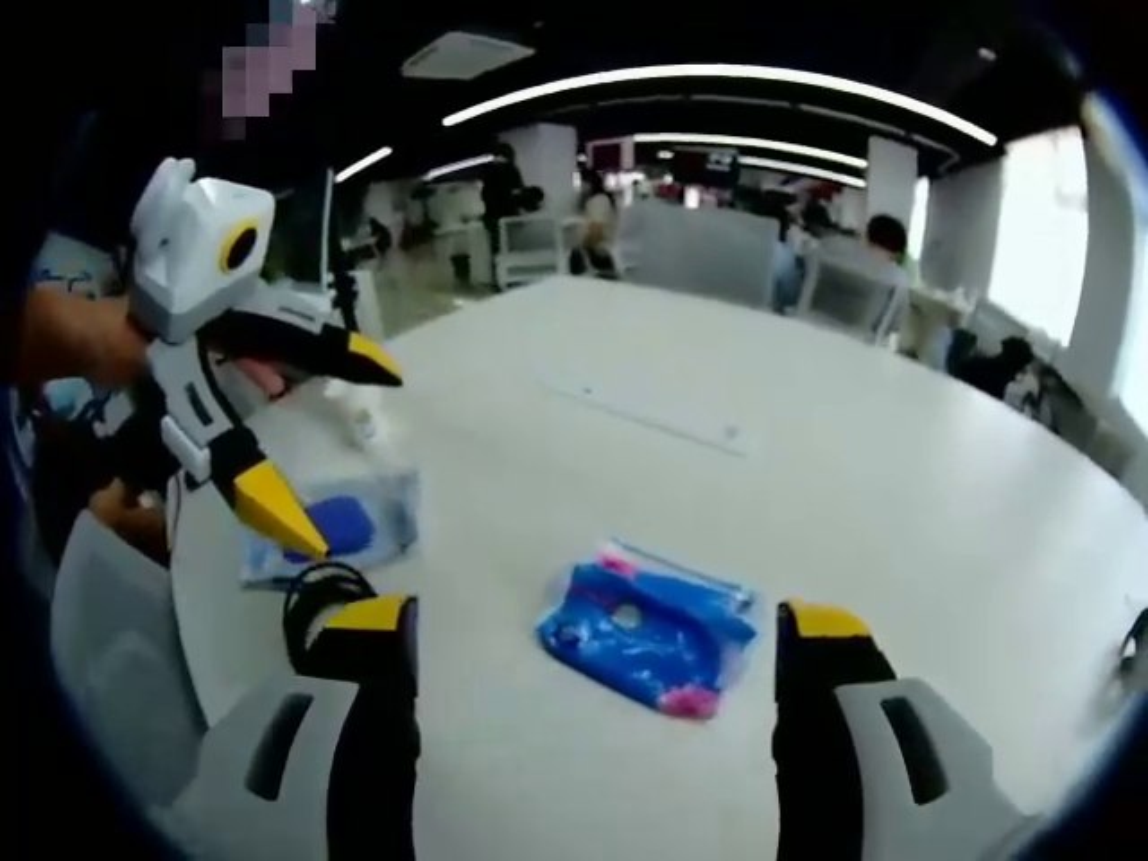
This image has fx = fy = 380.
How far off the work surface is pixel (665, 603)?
30 mm.
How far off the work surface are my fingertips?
131 mm.
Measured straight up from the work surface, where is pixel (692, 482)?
0 mm.
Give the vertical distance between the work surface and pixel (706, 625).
28 mm.
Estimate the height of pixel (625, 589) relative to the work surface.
31 mm.
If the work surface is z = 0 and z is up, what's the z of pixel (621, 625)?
16 mm.
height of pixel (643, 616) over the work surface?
19 mm.
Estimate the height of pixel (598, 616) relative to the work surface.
17 mm.
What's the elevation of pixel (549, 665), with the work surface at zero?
0 mm.
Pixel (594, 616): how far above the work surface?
16 mm.
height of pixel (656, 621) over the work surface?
19 mm.
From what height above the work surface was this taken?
251 mm.
